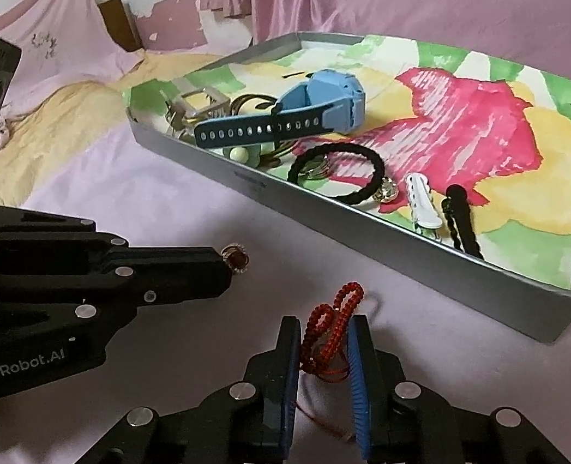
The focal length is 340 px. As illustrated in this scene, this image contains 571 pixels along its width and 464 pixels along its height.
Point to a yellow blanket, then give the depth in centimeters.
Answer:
(60, 114), 135.3 centimeters

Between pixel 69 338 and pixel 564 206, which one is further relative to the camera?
pixel 564 206

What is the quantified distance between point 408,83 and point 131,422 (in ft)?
1.057

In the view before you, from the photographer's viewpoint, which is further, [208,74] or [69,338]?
[208,74]

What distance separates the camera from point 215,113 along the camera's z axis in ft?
0.769

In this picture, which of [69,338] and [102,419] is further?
[102,419]

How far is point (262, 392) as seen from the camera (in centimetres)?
7.8

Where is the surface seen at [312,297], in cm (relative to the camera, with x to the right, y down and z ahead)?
(1.2, 2.9, 14.6)

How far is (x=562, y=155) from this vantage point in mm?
181

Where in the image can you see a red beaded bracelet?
(336, 315)

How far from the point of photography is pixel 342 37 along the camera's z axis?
0.341 m

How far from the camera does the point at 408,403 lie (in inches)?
2.72

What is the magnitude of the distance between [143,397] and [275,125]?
15.8cm

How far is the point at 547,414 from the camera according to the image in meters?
0.086

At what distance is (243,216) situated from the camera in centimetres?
18.8

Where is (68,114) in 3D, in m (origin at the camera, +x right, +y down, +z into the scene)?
(-1.075, -0.572, 1.322)

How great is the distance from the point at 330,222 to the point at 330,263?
0.79 inches

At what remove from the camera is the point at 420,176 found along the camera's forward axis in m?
0.184

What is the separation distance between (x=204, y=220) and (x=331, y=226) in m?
0.079
